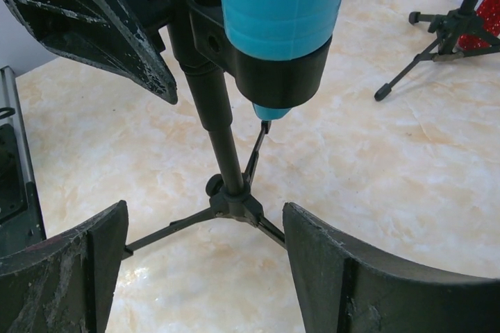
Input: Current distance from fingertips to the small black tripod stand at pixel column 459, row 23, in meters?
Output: 0.410m.
